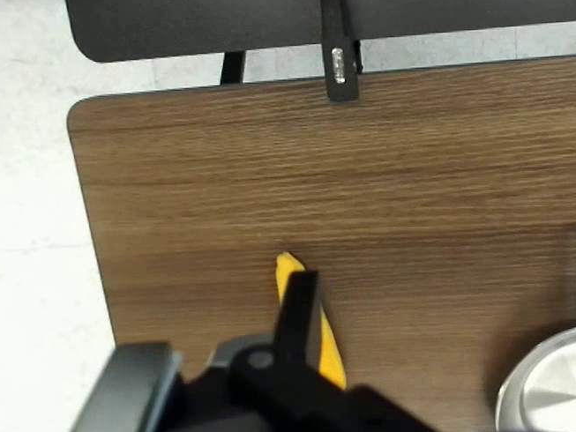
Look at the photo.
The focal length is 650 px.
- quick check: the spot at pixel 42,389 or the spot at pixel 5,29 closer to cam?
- the spot at pixel 5,29
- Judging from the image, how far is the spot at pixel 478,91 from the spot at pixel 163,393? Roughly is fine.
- roughly 0.33 m
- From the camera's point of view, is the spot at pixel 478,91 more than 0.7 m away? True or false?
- false
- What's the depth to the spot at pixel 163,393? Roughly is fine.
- roughly 0.11 m
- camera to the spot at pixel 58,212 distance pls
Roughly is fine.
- roughly 1.24 m
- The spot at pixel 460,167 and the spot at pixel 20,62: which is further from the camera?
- the spot at pixel 20,62
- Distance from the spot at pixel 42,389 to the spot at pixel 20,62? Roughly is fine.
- roughly 0.64 m
